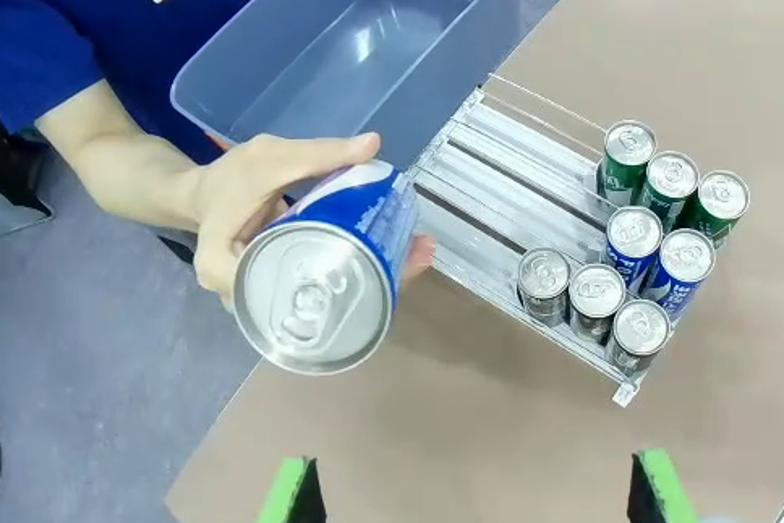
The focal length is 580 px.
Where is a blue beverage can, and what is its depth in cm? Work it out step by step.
Position in the image: (686, 255)
Edge pixels: (660, 258), (699, 285)
Apparent span = sqrt((699 - 660)**2 + (285 - 258)**2) = 47 px
True span ~ 4.3 cm
Distance from the camera = focal length * true span / apparent span = 580 * 4.3 / 47 = 53.1 cm
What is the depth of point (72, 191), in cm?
192.3
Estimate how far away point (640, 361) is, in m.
0.527
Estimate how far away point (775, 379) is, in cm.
59.2
